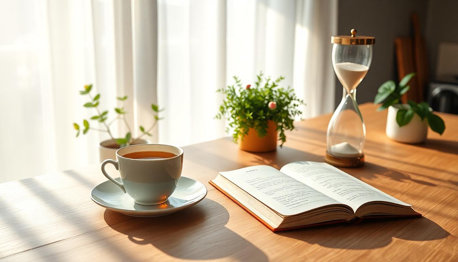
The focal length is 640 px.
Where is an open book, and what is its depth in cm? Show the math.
Pixel: (306, 195)
Endpoints: (209, 181), (420, 214)
Size in the image = sqrt((420 - 209)^2 + (214 - 181)^2) = 214 px
Physical size: about 27.5 cm
Distance from the camera = focal length * physical size / size in the image = 640 * 27.5 / 214 = 82.2 cm
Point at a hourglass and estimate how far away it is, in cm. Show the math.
Pixel: (348, 107)
Endpoints: (344, 166), (353, 29)
Size in the image = sqrt((353 - 344)^2 + (166 - 29)^2) = 137 px
Physical size: about 21.5 cm
Distance from the camera = focal length * physical size / size in the image = 640 * 21.5 / 137 = 100.4 cm
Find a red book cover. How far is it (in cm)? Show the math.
Pixel: (303, 226)
Endpoints: (208, 182), (421, 215)
Size in the image = sqrt((421 - 208)^2 + (215 - 182)^2) = 216 px
Physical size: about 26.9 cm
Distance from the camera = focal length * physical size / size in the image = 640 * 26.9 / 216 = 79.7 cm
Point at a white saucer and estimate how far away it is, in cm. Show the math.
Pixel: (133, 208)
Endpoints: (92, 200), (206, 195)
Size in the image = sqrt((206 - 92)^2 + (200 - 195)^2) = 114 px
Physical size: about 14.4 cm
Distance from the camera = focal length * physical size / size in the image = 640 * 14.4 / 114 = 80.8 cm
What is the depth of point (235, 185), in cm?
86.3
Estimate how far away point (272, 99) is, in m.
1.07
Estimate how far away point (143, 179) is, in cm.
77.3
